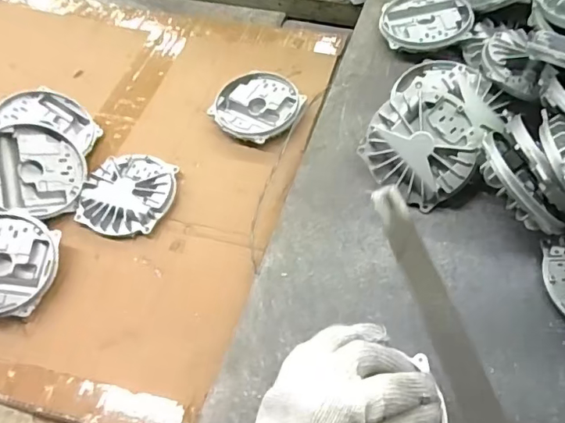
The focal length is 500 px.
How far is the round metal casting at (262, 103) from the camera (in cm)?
65.0
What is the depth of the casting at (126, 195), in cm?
58.7
